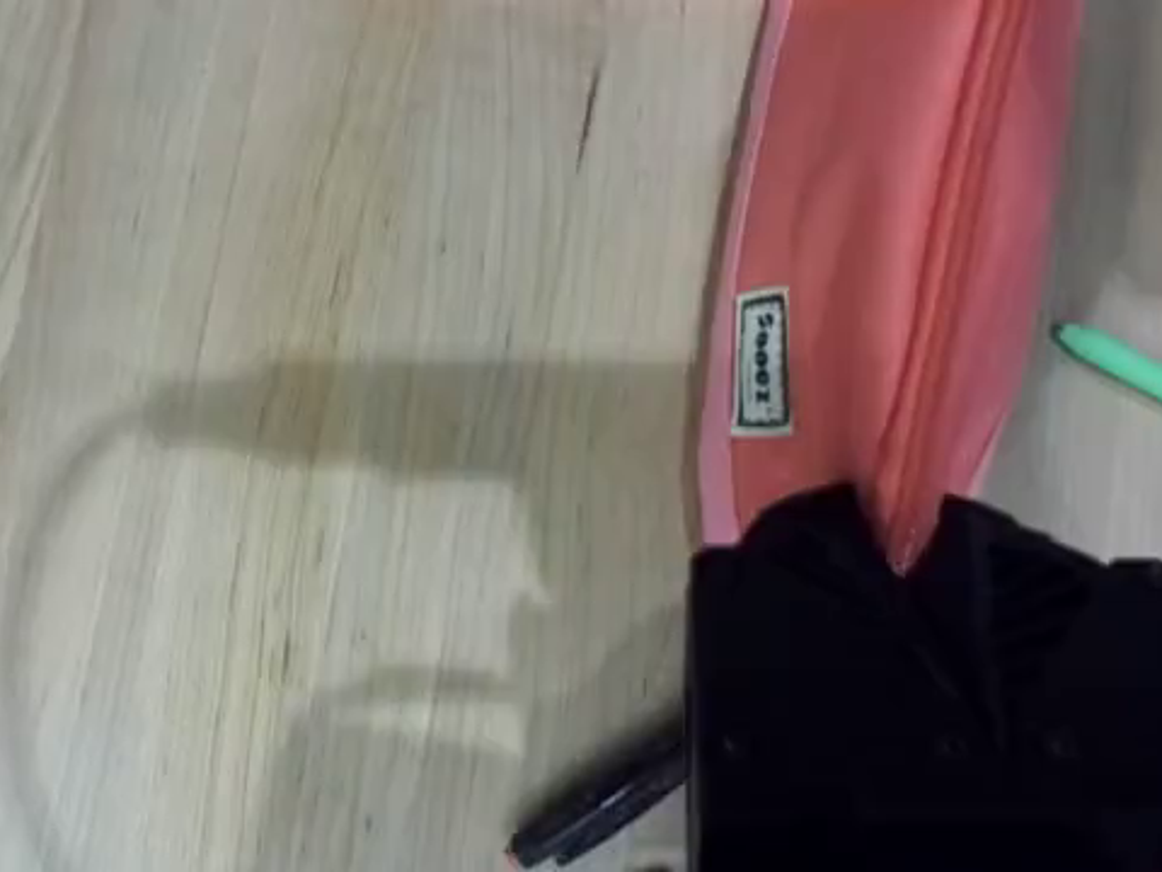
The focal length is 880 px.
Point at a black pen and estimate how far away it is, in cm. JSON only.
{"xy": [601, 812], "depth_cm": 24.0}
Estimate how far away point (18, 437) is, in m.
0.23
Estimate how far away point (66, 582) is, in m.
0.23
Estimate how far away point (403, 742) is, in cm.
24.2
